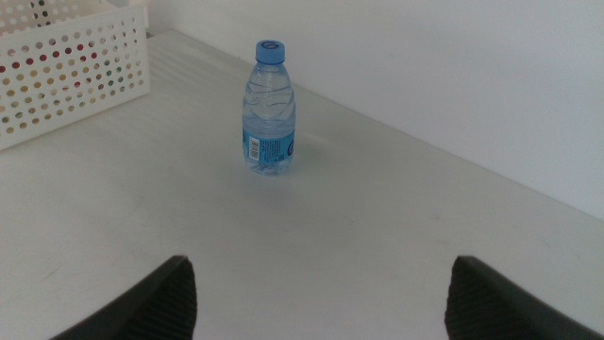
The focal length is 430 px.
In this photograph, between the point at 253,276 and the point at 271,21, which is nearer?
the point at 253,276

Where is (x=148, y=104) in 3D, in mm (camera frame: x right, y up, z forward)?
(-232, 99, 645)

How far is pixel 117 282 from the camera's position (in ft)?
1.35

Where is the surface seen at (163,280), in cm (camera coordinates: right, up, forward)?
(-3.2, -2.5, 9.8)

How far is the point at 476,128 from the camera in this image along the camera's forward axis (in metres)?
0.58

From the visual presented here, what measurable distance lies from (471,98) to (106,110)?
51.2 centimetres

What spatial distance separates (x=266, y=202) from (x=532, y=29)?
0.36 meters

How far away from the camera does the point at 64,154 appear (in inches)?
21.40

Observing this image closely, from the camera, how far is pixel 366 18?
601 millimetres

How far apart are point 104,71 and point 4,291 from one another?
1.037ft

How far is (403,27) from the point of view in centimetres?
57.5

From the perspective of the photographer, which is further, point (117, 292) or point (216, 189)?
point (216, 189)

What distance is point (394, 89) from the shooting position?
0.63m

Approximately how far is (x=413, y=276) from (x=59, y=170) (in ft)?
1.42

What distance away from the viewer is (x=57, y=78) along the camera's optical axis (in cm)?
53.8

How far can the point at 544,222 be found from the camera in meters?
0.53

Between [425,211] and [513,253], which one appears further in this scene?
[425,211]

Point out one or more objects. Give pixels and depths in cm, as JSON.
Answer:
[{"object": "bottle", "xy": [269, 108], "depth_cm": 48.0}, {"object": "dustbin", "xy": [70, 76], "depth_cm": 55.2}]
